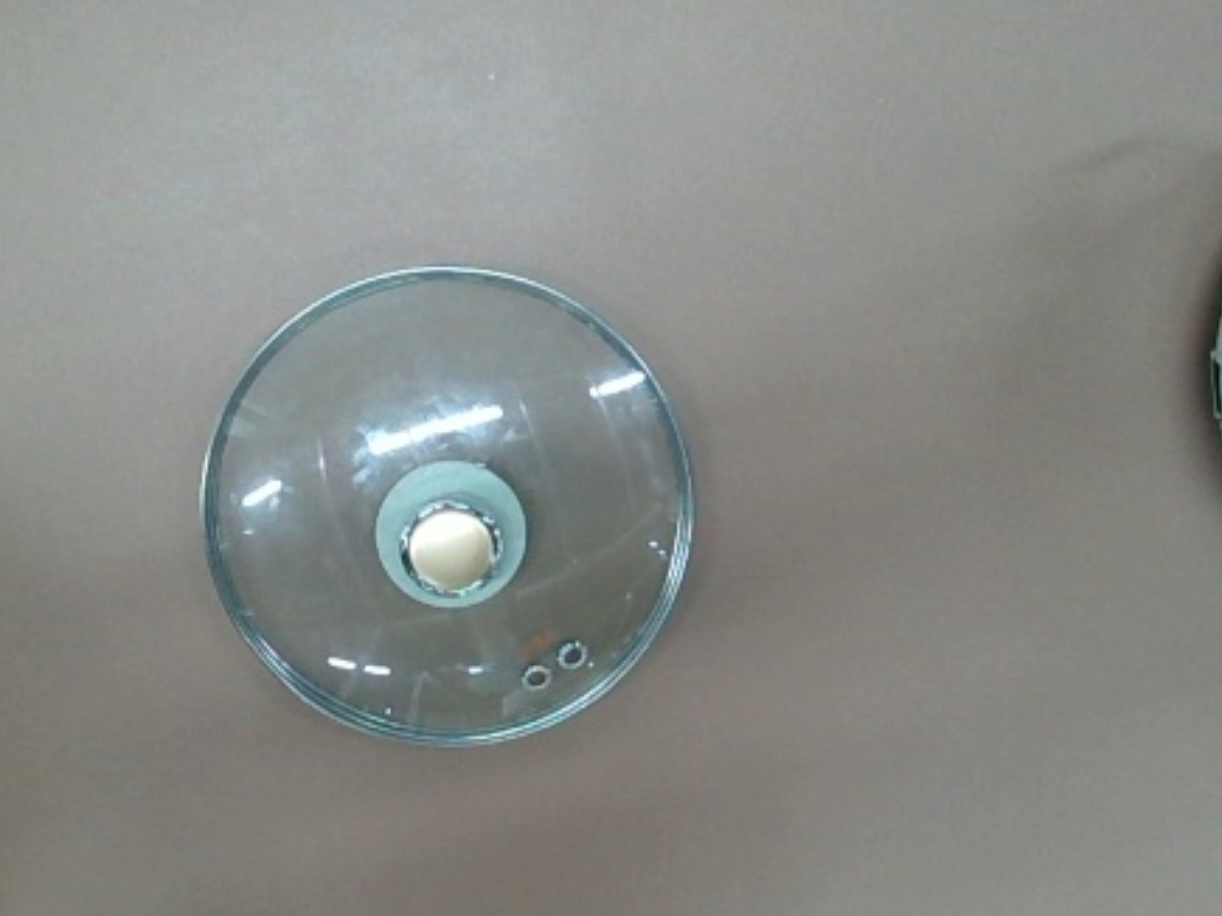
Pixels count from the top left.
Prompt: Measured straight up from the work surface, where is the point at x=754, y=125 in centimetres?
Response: 0.0 cm.

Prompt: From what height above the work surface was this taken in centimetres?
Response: 52.7 cm.

